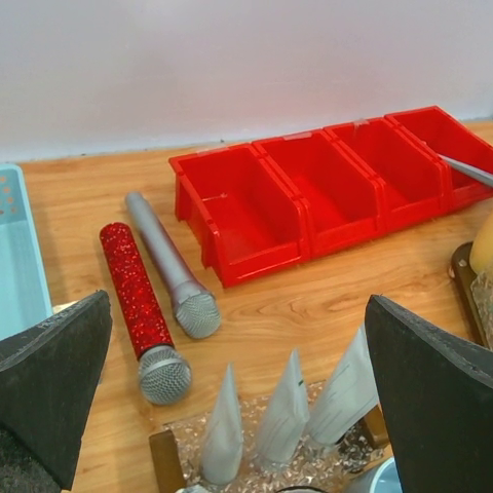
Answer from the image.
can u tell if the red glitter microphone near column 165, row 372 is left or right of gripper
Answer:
Left, no doubt.
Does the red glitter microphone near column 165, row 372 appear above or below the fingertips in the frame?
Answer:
In the frame, the red glitter microphone near column 165, row 372 is below the fingertips.
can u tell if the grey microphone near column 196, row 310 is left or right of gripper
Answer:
Left, no doubt.
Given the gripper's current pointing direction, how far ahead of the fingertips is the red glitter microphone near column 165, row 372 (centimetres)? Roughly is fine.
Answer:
I'd say 9 cm.
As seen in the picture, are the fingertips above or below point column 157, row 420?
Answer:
The fingertips appear above point column 157, row 420 in the picture.
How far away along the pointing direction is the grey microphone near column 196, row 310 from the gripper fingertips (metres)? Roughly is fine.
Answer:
That'd be 0.16 m.
